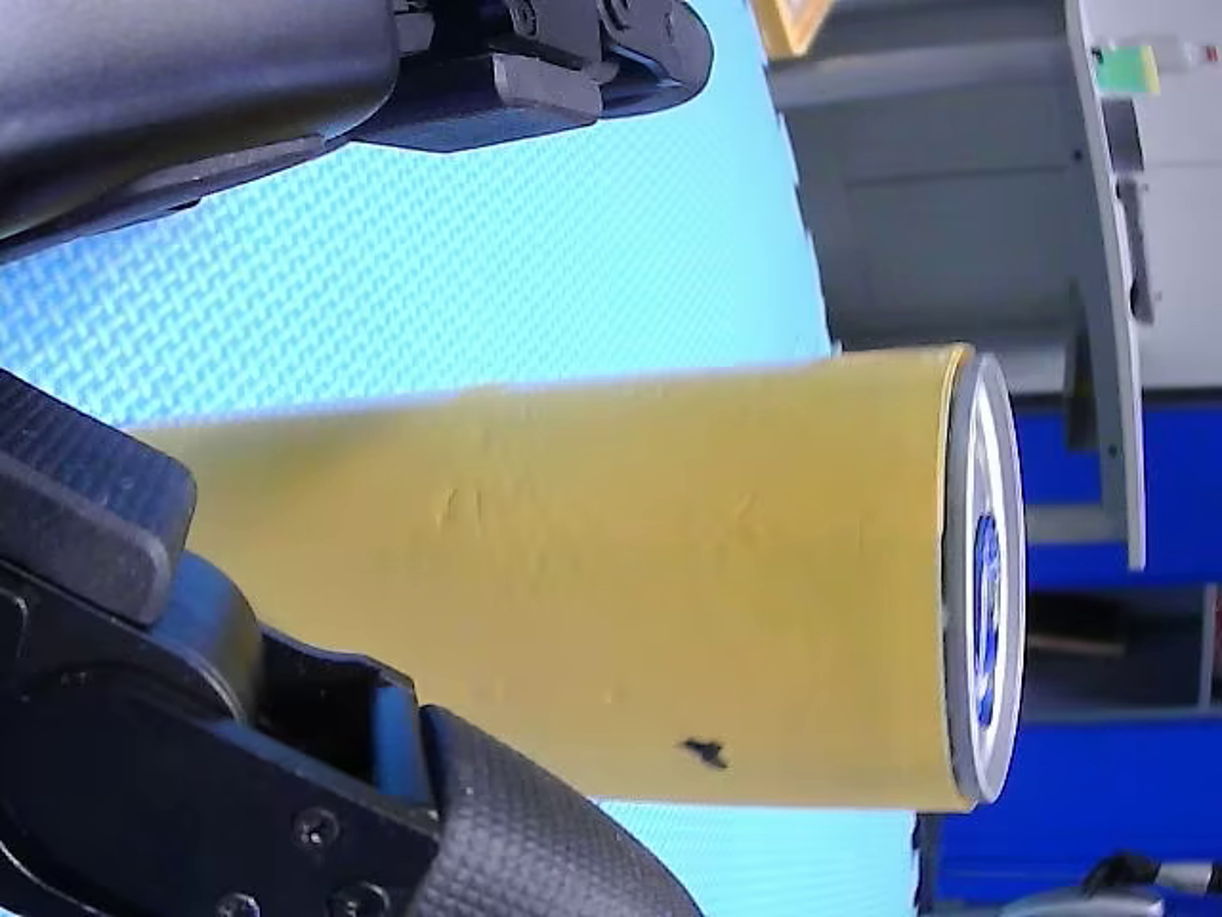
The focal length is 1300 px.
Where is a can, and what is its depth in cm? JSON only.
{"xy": [631, 574], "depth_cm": 14.9}
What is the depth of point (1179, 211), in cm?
223.5
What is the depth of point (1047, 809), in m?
2.89
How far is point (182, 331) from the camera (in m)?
0.22
